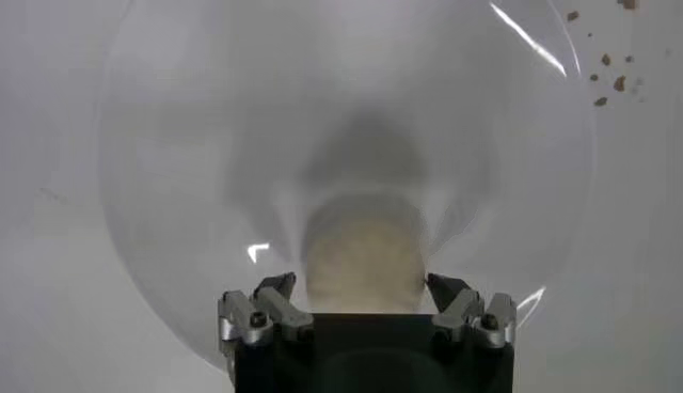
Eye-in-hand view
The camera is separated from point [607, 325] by 26.8 centimeters.
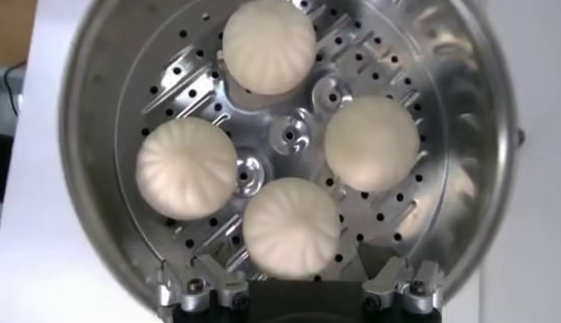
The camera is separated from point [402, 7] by 27.8 centimeters.
